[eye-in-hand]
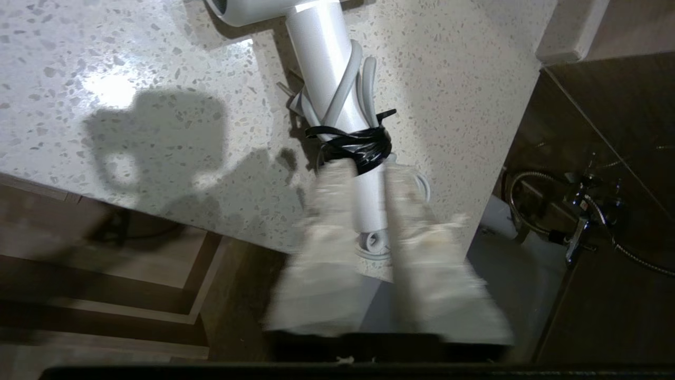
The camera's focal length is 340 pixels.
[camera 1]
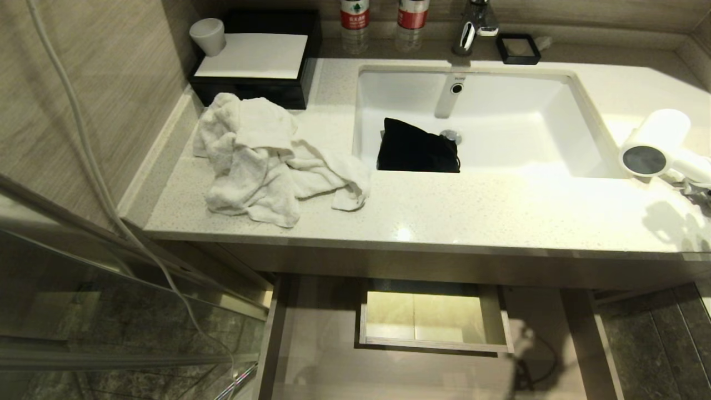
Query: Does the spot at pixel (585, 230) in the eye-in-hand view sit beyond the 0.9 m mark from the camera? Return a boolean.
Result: False
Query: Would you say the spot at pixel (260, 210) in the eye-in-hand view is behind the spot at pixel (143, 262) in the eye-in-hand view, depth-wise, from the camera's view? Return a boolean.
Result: False
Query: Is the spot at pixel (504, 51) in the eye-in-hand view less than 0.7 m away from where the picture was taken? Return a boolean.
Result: True
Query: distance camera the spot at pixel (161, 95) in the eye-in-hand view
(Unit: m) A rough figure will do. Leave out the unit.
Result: 0.20
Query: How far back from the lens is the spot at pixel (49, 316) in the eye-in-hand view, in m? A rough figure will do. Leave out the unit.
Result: 0.57
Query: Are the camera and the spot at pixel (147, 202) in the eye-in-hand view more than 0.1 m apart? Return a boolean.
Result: True
